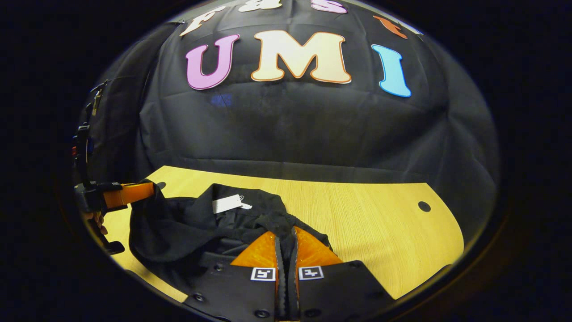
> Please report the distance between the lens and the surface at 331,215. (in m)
~0.283 meters
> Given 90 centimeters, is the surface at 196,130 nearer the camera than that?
yes
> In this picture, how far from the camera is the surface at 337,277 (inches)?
~2.2 inches
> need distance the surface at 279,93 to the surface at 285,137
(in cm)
~18.9 centimeters
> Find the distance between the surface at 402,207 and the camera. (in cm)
~27.5 centimeters
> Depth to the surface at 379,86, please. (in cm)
~36.5 centimeters
